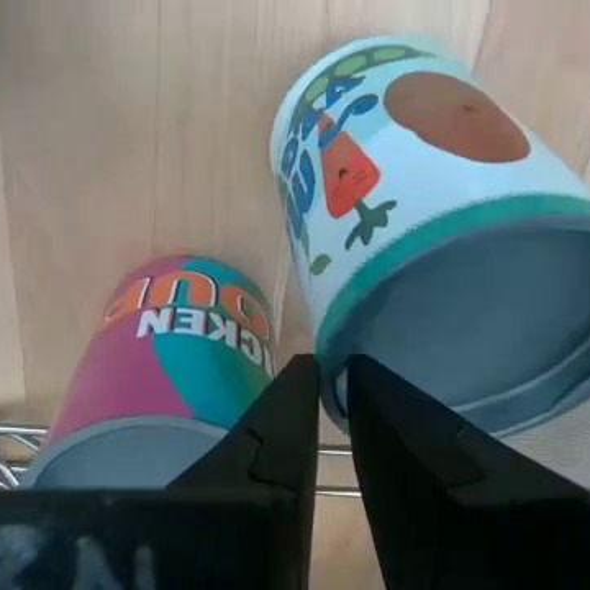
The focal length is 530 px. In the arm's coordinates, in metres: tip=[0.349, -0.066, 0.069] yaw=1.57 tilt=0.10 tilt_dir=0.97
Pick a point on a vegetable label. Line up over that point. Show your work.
Vegetable label: pixel (471, 215)
Where the gripper would land: (283, 253)
Error right in the picture: about 0.022 m
Error up in the picture: about 0.037 m
Picture right, in the arm's axes = (cos(yaw), sin(yaw)) = (cos(1.57), sin(1.57)) = (0.001, 1.000)
Picture up, in the arm's axes = (-sin(yaw), cos(yaw)) = (-1.000, 0.001)
Move = error right * picture right + error up * picture up = 0.022 * (0.001, 1.000) + 0.037 * (-1.000, 0.001) = (-0.037, 0.022) m
Target = tip + move = (0.349, -0.066) + (-0.037, 0.022) = (0.312, -0.044) m
Length of the move = sqrt((-0.037)^2 + 0.022^2) = 0.043 m
Lined up before the move (within 0.02 m)? 0.043 >= 0.02, so no
